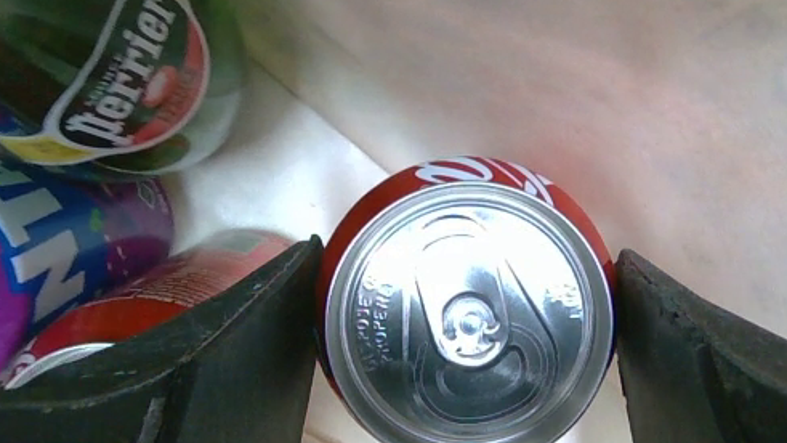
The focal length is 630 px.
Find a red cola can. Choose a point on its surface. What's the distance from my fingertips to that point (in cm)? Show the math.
Where the fingertips would meet: at (469, 265), depth ≈ 14.9 cm
Red cola can: at (465, 325), depth ≈ 11.8 cm
Forward = object depth - fingertip depth = 11.8 - 14.9 = -3.1 cm
Right of the fingertips ≈ 0.0 cm
Down from the fingertips ≈ 0.7 cm
Straight-line distance = √(forward² + right² + down²) = √((-3.1)² + 0.0² + 0.7²) = 3.2 cm
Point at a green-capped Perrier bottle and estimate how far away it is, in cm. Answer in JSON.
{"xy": [109, 45], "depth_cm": 11.5}
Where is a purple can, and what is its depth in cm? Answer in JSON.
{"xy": [60, 241], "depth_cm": 16.0}
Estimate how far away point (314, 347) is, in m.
0.138
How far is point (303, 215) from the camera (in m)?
0.245
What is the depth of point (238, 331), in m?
0.095
